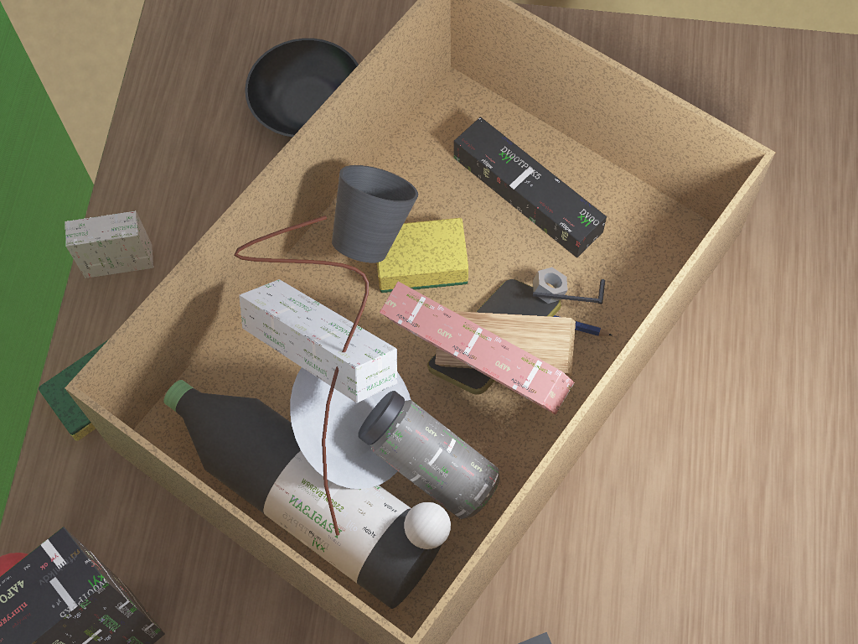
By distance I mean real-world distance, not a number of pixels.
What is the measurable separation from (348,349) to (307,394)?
0.089 meters

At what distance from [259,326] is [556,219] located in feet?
1.170

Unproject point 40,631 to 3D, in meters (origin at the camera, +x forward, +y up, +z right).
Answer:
(1.005, -0.248, -0.311)

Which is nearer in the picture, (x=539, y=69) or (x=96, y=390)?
(x=96, y=390)

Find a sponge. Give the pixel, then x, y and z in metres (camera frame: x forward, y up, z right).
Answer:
(426, 257), at (1.346, 0.070, -0.003)

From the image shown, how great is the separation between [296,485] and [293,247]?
12.38 inches

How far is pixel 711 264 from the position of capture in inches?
52.31

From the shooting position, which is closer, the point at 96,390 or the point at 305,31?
the point at 96,390

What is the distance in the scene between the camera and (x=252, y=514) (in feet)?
4.177

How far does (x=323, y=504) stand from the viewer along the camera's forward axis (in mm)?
1187

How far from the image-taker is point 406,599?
1.235 meters

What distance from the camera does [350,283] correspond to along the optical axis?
4.523ft

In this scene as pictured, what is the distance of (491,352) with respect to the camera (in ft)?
3.898

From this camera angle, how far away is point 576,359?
1337 millimetres

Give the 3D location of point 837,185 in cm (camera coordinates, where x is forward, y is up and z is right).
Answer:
(142.2, 15.4, 46.2)

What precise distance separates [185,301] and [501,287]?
0.340 metres

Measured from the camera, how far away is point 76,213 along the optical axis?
2.059 metres

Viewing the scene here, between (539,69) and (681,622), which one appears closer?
(681,622)
